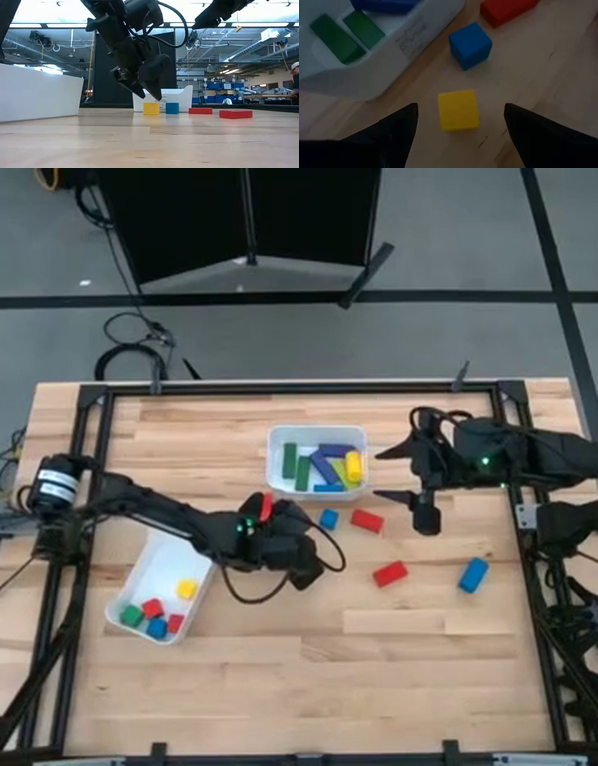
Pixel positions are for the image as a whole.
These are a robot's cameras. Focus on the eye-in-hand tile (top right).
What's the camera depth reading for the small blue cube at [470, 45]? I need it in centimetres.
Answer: 13.5
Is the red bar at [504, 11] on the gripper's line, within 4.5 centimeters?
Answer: no
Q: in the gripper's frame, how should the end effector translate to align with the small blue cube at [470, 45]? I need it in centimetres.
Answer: 0.8 to the right, 4.3 up
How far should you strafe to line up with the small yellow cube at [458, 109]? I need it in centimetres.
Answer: 0.3 to the left
